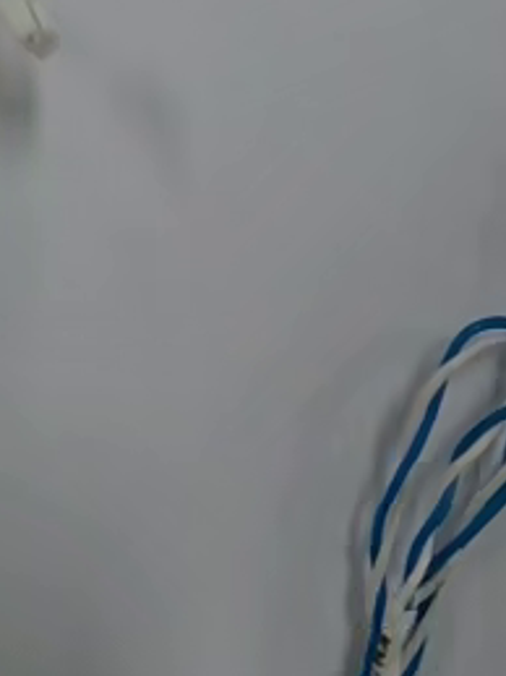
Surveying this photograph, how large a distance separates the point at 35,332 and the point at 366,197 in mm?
33

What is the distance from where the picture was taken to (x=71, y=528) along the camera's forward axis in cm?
10.0

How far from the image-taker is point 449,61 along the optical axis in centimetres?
9.7

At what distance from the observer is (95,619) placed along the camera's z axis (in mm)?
101

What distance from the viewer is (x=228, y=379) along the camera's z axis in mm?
99

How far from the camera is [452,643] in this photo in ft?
0.339

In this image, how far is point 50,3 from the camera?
0.095 metres

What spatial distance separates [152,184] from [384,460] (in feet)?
0.112

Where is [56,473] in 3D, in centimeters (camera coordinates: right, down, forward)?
(-1.9, 1.3, 9.9)

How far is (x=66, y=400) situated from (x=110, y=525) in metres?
0.013

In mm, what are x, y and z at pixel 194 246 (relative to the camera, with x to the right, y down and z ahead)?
(-5, -8, 98)

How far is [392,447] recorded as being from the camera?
0.330 ft

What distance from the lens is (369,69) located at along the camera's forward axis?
9.7 cm

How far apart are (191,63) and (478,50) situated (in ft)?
0.086

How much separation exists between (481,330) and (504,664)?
1.40 inches

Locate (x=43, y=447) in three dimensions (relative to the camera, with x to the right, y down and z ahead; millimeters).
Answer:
(-20, 11, 99)

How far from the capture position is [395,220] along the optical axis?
0.322 feet
